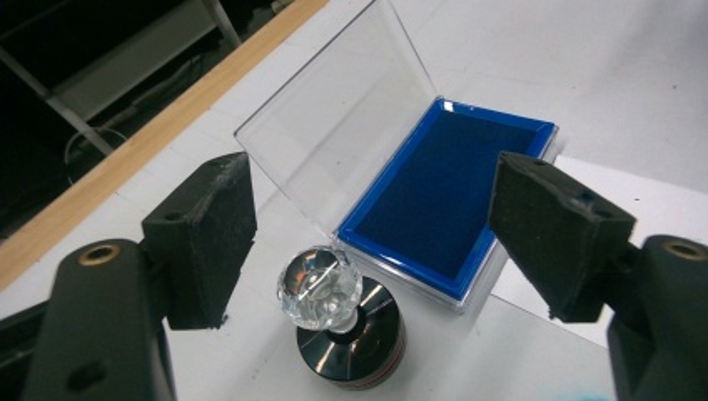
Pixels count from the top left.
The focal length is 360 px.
Range to the spot at pixel (82,156)? Tell me briefly.
Answer: I'd say 1359 mm.
Is the spot at pixel (54,52) or is the spot at pixel (212,82) the farther one from the camera? Tell me briefly.
Answer: The spot at pixel (54,52) is farther.
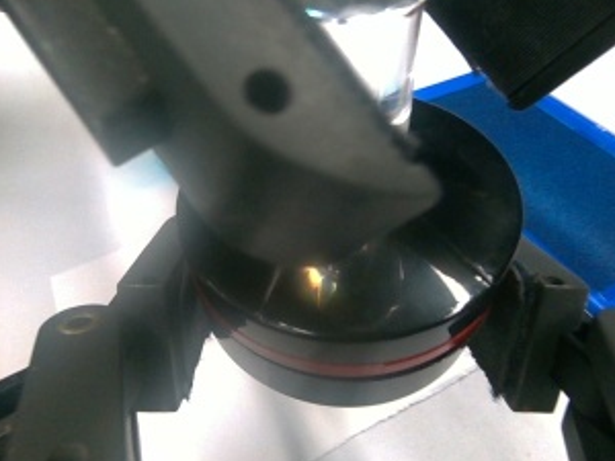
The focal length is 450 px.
Range to the round black bottle at (353,298)? Tell me briefly.
Answer: I'd say 66 mm.
Is the spot at pixel (587,82) or is the spot at pixel (150,441) the farther one from the camera? Tell me briefly.
Answer: The spot at pixel (587,82) is farther.
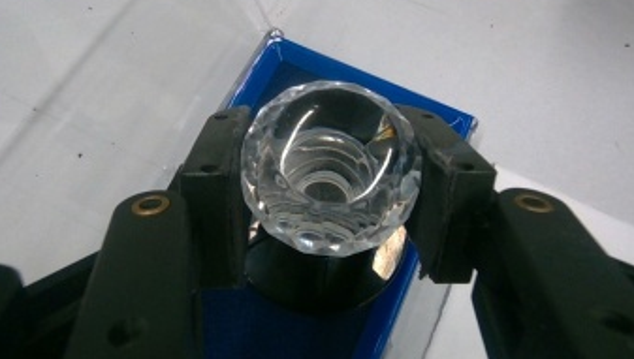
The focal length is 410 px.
Range to the spot at pixel (14,128)? Tell me briefly.
Answer: I'd say 158 mm.
Is the spot at pixel (535,254) or is the spot at pixel (230,32) the farther one from the camera? Tell me briefly.
Answer: The spot at pixel (230,32) is farther.
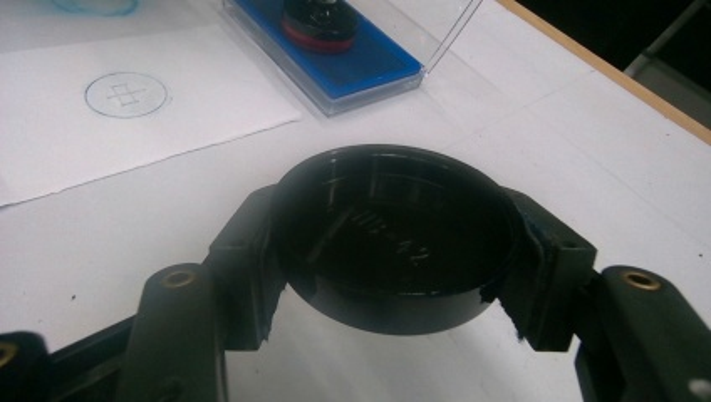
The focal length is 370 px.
Range to the spot at pixel (485,381)? Tell me briefly.
Answer: I'd say 150 mm.
Is the spot at pixel (658,210) or is the spot at pixel (524,250) the farther one from the camera? Tell me briefly.
Answer: The spot at pixel (658,210) is farther.
